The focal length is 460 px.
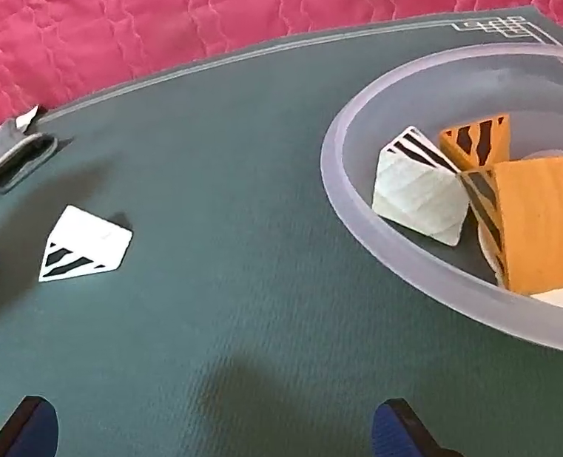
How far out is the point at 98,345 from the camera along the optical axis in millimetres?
187

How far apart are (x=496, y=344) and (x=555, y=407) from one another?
0.03 metres

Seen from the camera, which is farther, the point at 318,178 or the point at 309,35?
the point at 309,35

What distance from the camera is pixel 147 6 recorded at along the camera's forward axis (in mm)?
472

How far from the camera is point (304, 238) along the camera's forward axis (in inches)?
8.26

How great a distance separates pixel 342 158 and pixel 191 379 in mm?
107

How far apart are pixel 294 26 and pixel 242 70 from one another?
0.351 feet

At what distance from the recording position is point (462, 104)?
0.812 feet

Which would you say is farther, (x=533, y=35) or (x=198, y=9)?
(x=198, y=9)

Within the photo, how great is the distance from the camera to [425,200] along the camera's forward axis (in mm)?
177

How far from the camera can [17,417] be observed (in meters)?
0.08

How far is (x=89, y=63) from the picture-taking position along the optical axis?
1.684ft

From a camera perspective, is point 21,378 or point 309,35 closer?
point 21,378

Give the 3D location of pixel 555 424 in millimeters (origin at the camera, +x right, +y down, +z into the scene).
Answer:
(87, 56, 112)

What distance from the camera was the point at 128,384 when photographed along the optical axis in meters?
0.17

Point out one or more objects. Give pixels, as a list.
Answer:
- clear bowl [544, 339]

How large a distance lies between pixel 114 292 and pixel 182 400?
0.08 metres

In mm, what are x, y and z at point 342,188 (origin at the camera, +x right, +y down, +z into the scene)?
(23, -15, 172)
